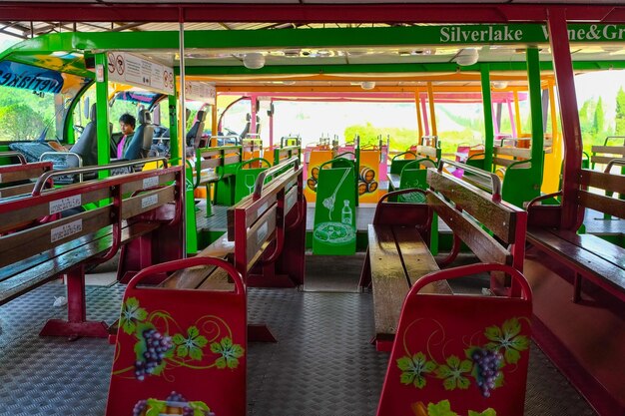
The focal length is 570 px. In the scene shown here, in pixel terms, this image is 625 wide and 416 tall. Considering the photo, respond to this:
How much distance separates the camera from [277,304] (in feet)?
14.0

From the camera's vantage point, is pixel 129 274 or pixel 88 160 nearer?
pixel 129 274

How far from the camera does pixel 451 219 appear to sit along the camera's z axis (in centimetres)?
380

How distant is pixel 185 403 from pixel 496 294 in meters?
2.63

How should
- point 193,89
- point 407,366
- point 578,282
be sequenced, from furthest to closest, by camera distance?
point 193,89 → point 578,282 → point 407,366

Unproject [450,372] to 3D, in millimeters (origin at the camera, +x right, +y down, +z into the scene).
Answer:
(544, 648, 2227)

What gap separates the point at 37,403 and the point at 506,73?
817 cm

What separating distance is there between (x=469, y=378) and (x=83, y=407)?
70.8 inches

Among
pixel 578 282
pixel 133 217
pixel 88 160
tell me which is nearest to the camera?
pixel 578 282

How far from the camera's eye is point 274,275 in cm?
471

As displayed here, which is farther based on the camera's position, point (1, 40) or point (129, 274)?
point (1, 40)

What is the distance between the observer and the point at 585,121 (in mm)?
15328

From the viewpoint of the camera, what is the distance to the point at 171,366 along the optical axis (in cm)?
228

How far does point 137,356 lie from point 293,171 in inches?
100

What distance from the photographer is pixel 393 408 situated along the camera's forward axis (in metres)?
2.23

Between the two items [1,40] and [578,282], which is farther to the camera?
[1,40]

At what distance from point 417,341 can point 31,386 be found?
2013 mm

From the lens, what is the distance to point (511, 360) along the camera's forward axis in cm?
221

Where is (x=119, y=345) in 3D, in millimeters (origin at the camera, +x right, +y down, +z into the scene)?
(-784, 559, 2297)

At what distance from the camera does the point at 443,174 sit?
438cm

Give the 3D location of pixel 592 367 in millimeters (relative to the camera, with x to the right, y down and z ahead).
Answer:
(1419, 809, 2869)

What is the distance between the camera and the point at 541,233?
152 inches

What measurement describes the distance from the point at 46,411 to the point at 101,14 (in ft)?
9.30
